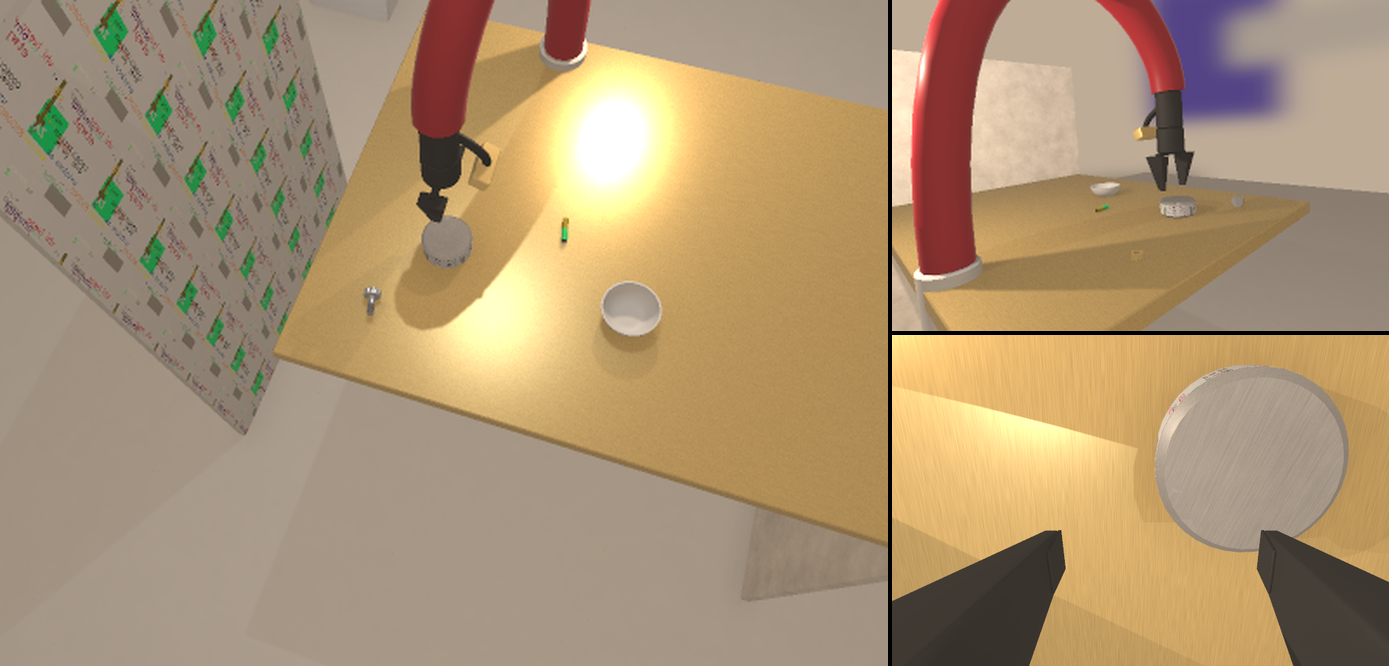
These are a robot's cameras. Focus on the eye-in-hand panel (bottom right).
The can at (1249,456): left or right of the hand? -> Right.
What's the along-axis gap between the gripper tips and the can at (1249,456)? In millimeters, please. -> 37 mm.
